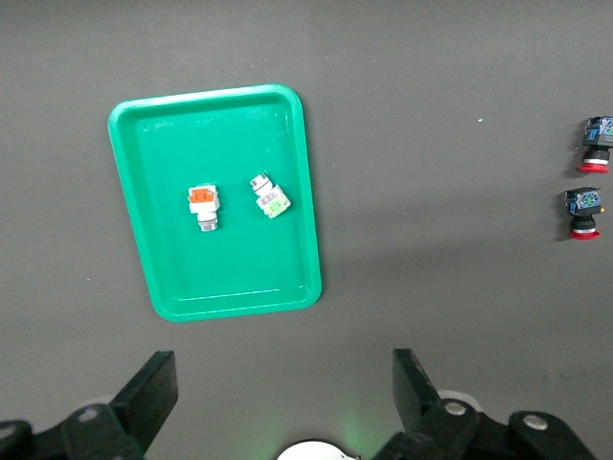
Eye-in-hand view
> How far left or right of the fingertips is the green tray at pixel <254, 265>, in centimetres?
left by 7.7 cm
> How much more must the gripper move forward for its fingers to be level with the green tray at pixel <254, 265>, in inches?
about 16.6 in
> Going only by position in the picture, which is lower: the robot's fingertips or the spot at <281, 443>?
the spot at <281, 443>
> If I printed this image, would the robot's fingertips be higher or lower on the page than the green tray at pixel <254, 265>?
lower
